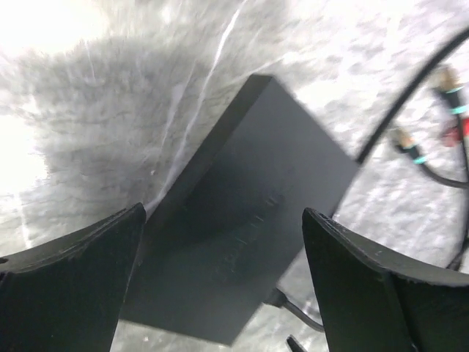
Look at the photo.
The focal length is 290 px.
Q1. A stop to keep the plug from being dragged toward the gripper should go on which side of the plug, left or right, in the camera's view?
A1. left

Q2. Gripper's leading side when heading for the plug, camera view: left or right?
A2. right

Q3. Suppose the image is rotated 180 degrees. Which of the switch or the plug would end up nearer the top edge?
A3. the plug

